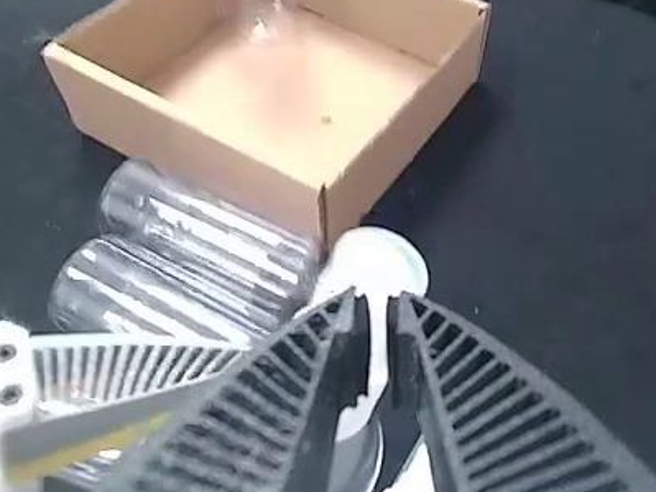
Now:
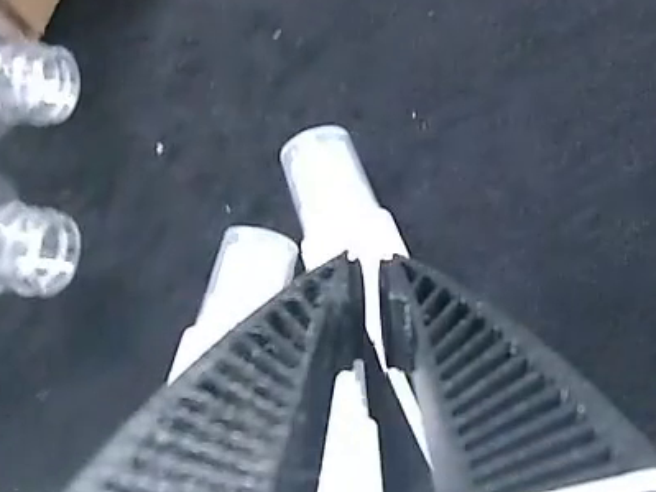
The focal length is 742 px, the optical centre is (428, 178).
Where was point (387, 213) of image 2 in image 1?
hidden
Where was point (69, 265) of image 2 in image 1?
hidden
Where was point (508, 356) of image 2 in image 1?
on the gripper
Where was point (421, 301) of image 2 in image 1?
on the gripper
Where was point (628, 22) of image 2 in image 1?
out of view
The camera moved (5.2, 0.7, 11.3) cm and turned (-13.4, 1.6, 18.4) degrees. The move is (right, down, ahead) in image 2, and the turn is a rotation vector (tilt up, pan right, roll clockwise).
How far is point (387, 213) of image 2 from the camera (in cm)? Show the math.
Match in image 1: hidden, so can't triangulate
Depth ≈ 17.3 cm
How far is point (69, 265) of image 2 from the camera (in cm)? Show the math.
Match in image 1: hidden, so can't triangulate
Depth ≈ 16.7 cm
